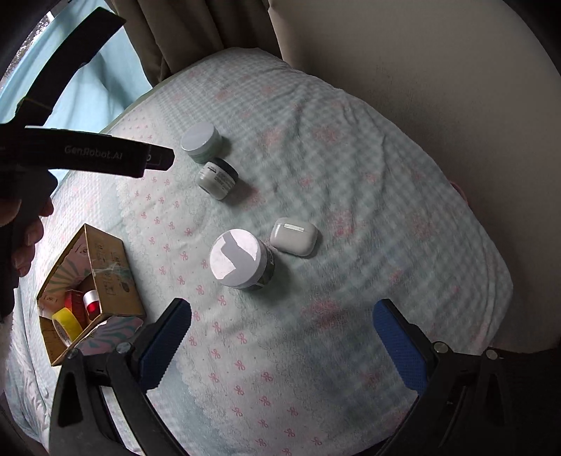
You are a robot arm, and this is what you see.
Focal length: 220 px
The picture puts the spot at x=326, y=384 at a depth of 8.5 in.
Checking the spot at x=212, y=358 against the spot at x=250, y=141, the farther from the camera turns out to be the spot at x=250, y=141.
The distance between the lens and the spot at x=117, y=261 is 11.7 in.
